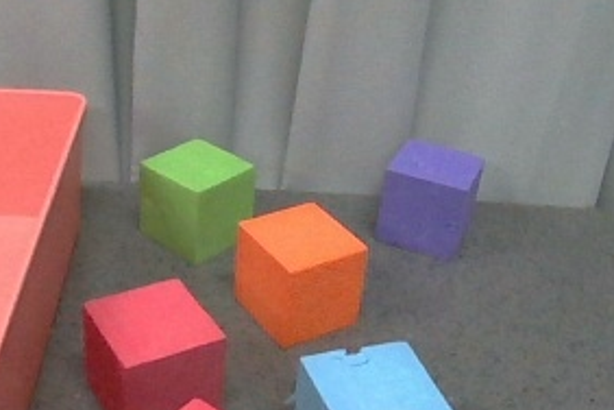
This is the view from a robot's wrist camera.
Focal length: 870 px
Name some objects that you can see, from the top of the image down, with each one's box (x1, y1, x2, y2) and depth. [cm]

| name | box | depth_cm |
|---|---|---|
| purple cube | [374, 140, 486, 260] | 62.8 |
| green cube | [139, 140, 255, 264] | 59.9 |
| orange cube | [235, 203, 368, 347] | 52.5 |

